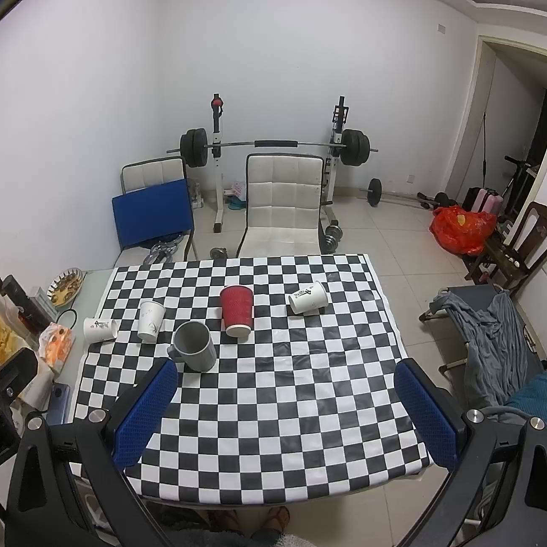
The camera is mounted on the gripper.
To get the white paper cup seen at [150, 320] to the horizontal middle of the wrist-camera image, which way does it need to be moved sideways?
Answer: Right
Quick check: is the red paper cup seen at [238, 312] less than 4 cm wide? Write 1 for yes and 0 for no.
Answer: 0
Compared with the red paper cup seen at [238, 312], is the white paper cup seen at [150, 320] further right or left in the photo?
Answer: Left
